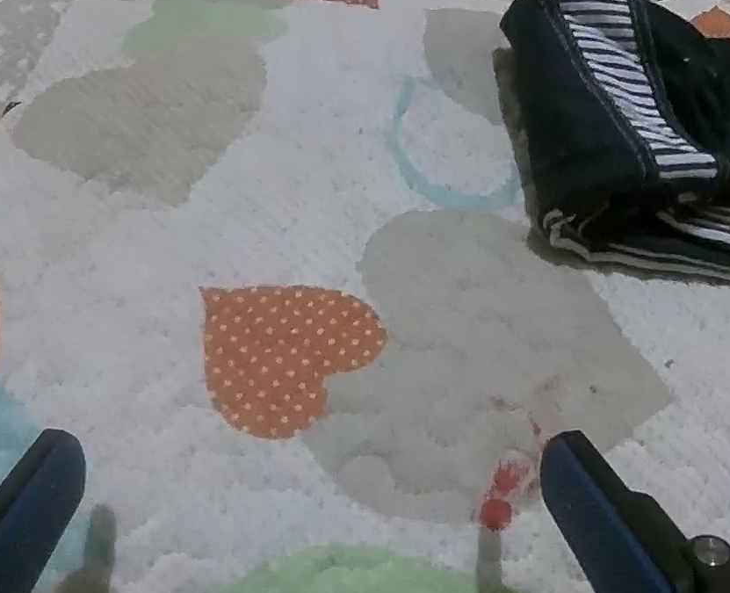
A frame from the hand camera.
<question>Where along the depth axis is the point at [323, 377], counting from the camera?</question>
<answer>The camera is 0.166m from the point at [323, 377].</answer>
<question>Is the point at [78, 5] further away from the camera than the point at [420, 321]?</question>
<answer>Yep.</answer>
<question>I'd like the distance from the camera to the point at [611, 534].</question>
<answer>It's about 0.081m away.</answer>
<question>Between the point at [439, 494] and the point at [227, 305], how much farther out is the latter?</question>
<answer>I'd say 0.025m.</answer>
